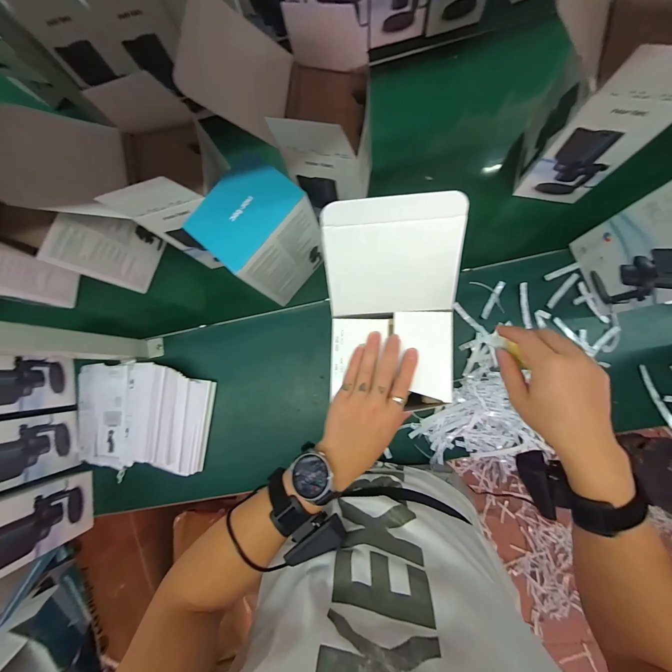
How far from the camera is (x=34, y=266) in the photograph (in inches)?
24.08

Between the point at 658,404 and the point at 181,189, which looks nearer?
the point at 181,189

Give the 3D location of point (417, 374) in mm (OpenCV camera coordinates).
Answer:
(99, 47, 374)

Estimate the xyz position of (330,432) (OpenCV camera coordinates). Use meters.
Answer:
(-0.006, 0.110, 0.350)

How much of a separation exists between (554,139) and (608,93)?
3.80 inches

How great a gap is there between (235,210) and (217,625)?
48.8cm

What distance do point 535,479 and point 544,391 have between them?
0.099m

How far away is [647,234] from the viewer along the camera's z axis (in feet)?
1.432

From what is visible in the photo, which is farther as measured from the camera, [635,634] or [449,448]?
[449,448]

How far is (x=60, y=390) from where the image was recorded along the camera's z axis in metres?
0.640

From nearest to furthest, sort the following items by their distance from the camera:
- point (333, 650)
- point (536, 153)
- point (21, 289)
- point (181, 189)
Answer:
1. point (333, 650)
2. point (181, 189)
3. point (536, 153)
4. point (21, 289)

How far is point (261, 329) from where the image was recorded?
26.21 inches

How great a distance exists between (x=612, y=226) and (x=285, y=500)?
62.7cm

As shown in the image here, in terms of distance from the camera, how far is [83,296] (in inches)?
28.34

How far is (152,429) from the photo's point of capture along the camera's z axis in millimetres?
592

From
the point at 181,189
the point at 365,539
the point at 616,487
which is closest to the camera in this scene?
the point at 616,487

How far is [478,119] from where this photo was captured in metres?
0.940

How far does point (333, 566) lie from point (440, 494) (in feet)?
0.672

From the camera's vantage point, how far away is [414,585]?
282 millimetres

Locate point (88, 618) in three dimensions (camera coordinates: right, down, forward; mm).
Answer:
(-622, 709, 770)

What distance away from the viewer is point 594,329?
0.570m

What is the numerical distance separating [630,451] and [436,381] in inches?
28.32

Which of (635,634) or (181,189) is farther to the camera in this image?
(181,189)
